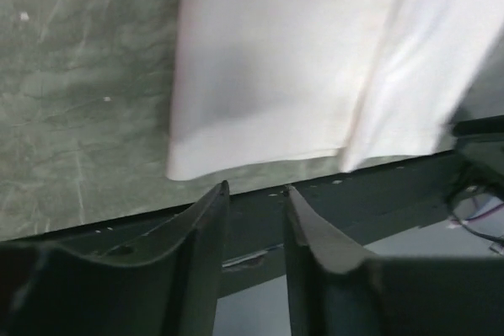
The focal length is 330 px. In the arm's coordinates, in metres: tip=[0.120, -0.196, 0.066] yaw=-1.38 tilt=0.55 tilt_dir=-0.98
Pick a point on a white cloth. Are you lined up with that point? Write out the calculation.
White cloth: at (317, 52)
Where the gripper would land: (209, 126)
Error right in the image ~ 0.070 m
Error up in the image ~ 0.031 m
Image right, in the arm's axes = (cos(yaw), sin(yaw)) = (cos(-1.38), sin(-1.38)) = (0.190, -0.982)
Image up, in the arm's axes = (-sin(yaw), cos(yaw)) = (0.982, 0.190)
Move = error right * image right + error up * image up = 0.070 * (0.190, -0.982) + 0.031 * (0.982, 0.190) = (0.044, -0.063) m
New position = tip + move = (0.120, -0.196) + (0.044, -0.063) = (0.164, -0.259) m
Distance to move = sqrt(0.044**2 + (-0.063)**2) = 0.077 m
Lined up (within 0.02 m)? 0.077 >= 0.02, so no
